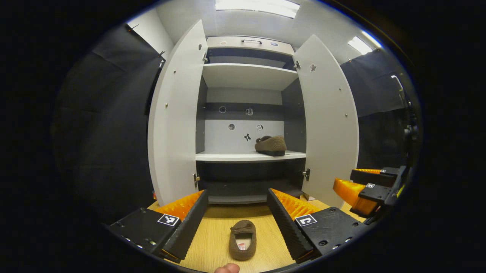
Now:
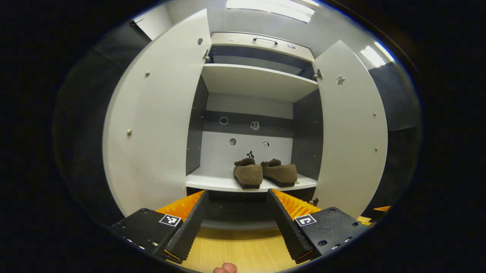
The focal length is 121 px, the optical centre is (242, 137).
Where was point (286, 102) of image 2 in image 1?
[274, 91]
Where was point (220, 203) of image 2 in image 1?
[225, 186]
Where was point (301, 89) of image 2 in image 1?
[285, 79]
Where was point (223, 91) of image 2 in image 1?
[219, 86]
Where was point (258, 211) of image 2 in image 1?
[262, 188]
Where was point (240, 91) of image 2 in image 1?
[234, 84]
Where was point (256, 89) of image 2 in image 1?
[247, 81]
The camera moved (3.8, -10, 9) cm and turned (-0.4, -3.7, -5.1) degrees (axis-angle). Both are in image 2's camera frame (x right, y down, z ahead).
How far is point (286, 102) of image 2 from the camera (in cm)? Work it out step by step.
Match in image 1: (274, 91)
Lens distortion: too large to triangulate
Depth ≈ 61.4 cm
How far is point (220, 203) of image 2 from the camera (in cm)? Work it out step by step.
Match in image 1: (225, 186)
Lens distortion: too large to triangulate
Depth ≈ 56.2 cm
